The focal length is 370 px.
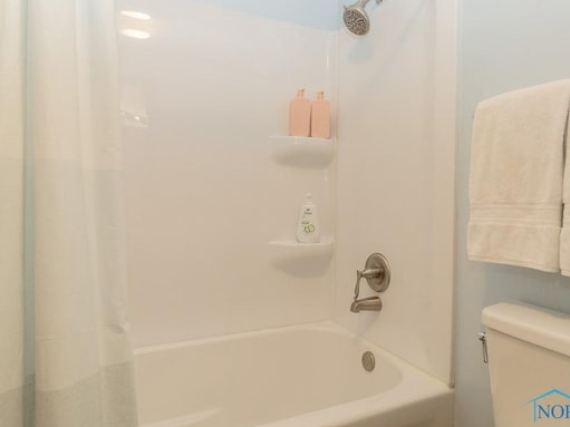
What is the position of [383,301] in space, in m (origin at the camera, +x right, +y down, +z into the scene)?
(0.37, 0.33, 1.39)

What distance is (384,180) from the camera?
4.58 feet

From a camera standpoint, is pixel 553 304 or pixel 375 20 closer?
pixel 553 304

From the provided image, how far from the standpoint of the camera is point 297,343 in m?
1.62

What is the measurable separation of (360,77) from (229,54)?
548 mm

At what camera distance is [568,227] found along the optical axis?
698 mm

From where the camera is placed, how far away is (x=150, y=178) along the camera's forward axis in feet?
4.65

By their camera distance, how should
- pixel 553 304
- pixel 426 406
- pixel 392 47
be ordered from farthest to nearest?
pixel 392 47, pixel 426 406, pixel 553 304

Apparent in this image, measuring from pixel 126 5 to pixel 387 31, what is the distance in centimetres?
96

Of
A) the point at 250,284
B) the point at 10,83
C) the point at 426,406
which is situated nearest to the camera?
the point at 10,83

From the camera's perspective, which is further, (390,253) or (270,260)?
(270,260)

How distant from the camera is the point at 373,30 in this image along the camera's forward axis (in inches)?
56.0

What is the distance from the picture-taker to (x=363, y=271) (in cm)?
144

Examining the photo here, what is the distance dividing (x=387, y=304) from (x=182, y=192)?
893mm

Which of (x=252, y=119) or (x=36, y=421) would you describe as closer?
(x=36, y=421)

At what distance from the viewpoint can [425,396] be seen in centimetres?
107

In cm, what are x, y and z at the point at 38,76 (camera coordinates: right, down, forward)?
(-45, -25, 69)

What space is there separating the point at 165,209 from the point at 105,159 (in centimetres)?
69

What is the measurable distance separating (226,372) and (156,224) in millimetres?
652

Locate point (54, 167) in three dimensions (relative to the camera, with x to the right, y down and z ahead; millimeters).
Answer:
(-426, -85, 696)

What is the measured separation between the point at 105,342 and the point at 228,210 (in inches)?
32.4

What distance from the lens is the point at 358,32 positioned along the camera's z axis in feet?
4.58

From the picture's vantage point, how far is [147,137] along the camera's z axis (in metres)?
1.41
